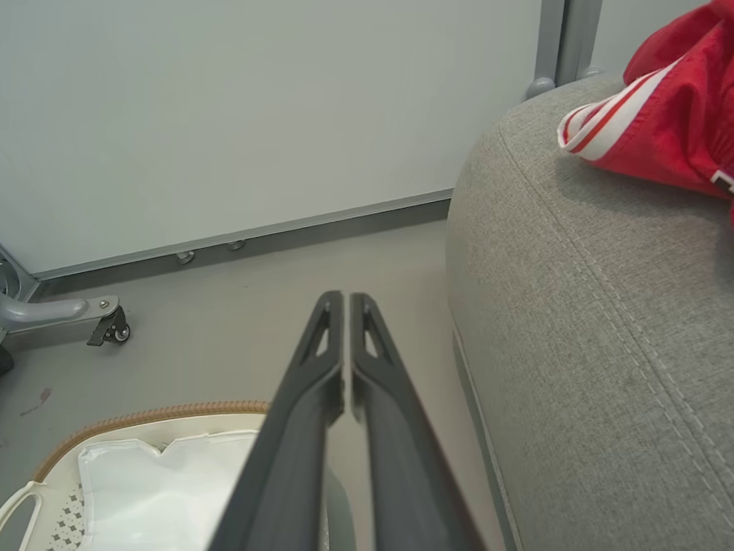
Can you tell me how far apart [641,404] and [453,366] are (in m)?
0.381

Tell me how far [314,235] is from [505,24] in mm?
459

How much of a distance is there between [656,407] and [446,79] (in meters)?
0.521

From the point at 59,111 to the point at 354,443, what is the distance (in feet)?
2.006

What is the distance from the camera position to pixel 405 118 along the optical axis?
0.611m

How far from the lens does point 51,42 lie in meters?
0.473

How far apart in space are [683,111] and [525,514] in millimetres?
254

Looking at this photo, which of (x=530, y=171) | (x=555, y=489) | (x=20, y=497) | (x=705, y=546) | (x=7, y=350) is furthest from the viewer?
(x=7, y=350)

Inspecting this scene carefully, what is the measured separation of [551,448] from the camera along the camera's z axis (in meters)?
0.226

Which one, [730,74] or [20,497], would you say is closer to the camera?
[730,74]

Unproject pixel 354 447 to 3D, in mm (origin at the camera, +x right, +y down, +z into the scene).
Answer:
(-16, 208, 494)

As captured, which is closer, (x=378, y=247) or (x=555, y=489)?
(x=555, y=489)

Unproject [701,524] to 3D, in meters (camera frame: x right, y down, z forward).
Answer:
(0.123, 0.092, 0.154)

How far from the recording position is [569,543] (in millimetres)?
213

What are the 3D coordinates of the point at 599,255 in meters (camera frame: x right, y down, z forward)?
(0.125, -0.011, 0.228)

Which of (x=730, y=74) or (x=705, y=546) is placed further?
(x=730, y=74)

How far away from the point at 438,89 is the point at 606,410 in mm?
512

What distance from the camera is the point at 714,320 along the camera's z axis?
0.180m

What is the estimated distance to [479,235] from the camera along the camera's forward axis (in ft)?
1.065

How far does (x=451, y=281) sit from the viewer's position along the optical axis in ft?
1.395

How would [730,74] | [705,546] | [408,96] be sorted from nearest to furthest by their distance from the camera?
[705,546] → [730,74] → [408,96]

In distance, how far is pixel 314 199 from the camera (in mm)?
692

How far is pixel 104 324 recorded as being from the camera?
643 millimetres
